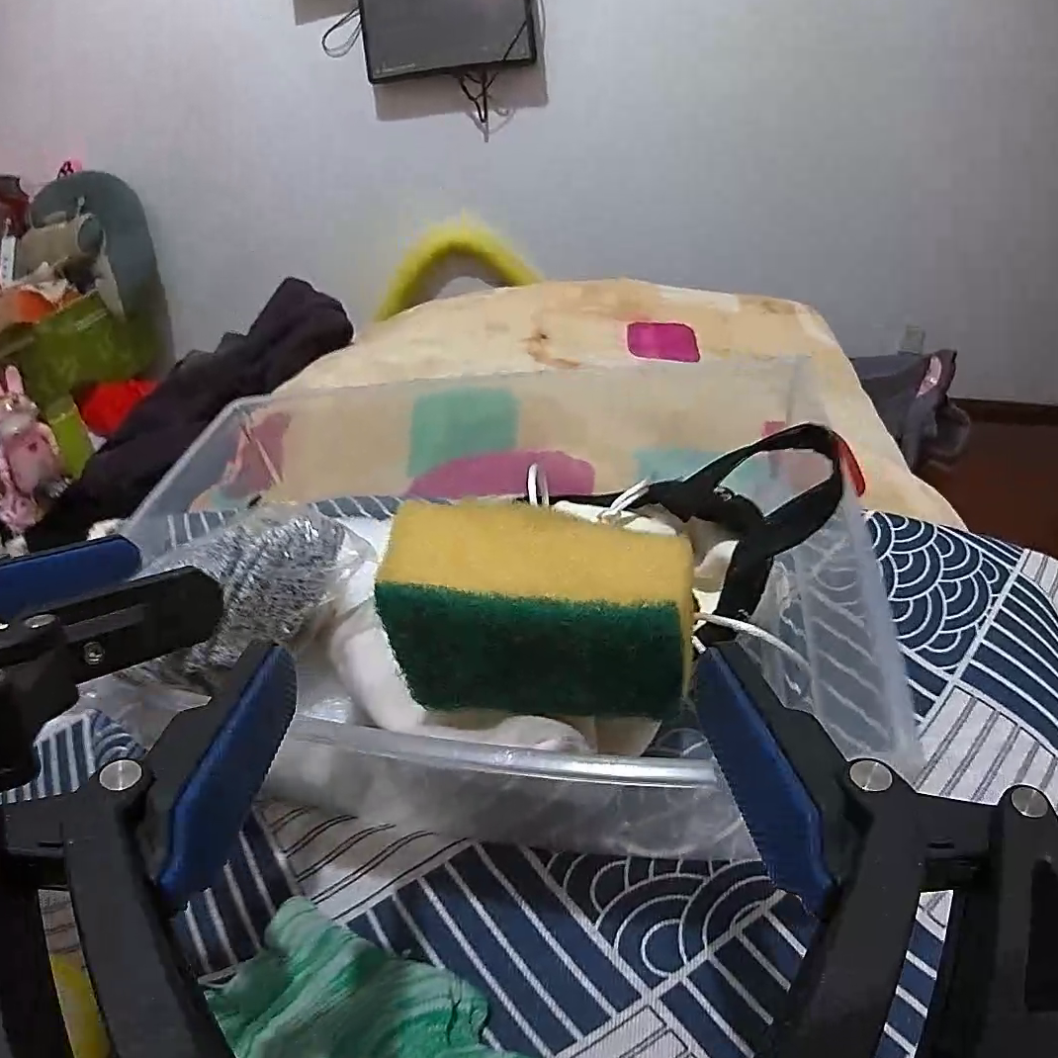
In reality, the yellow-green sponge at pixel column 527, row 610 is 1.8 in wide.
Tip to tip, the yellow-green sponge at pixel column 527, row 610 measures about 2.6 in.
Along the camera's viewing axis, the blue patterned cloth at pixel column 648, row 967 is 5.1 in out.
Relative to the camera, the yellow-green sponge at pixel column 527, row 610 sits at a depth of 4.8 in.
